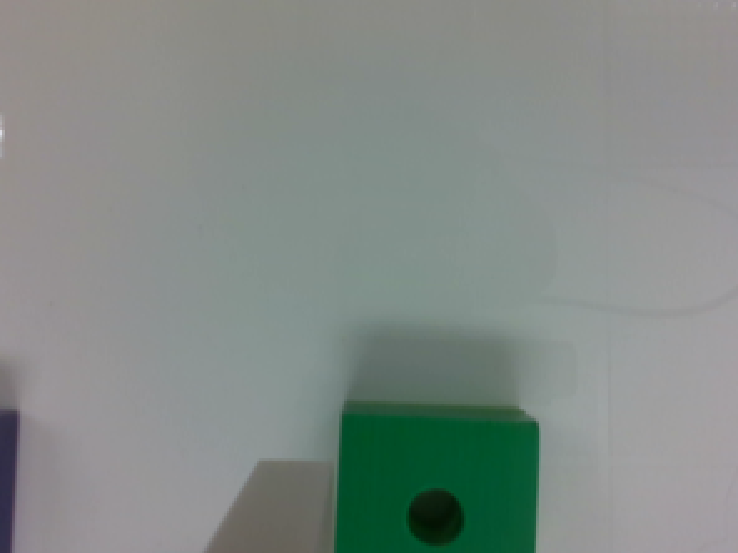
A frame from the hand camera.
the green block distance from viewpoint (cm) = 24.0
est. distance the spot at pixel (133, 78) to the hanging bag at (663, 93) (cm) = not in this picture
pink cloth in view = no
